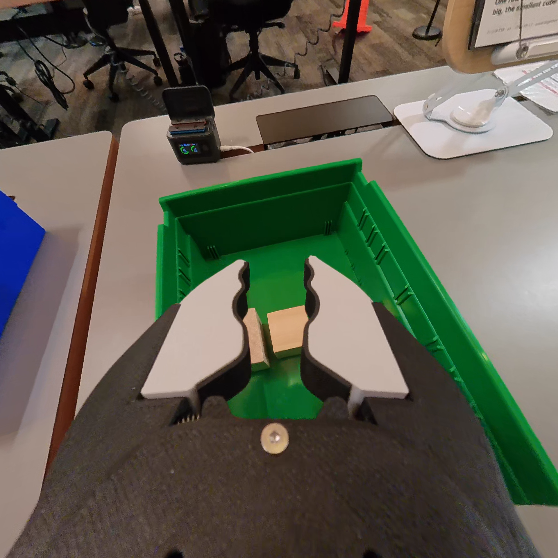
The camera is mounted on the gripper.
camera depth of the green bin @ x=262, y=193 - 25 centimetres
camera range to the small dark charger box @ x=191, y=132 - 37 centimetres
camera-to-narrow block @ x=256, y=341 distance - 21 centimetres
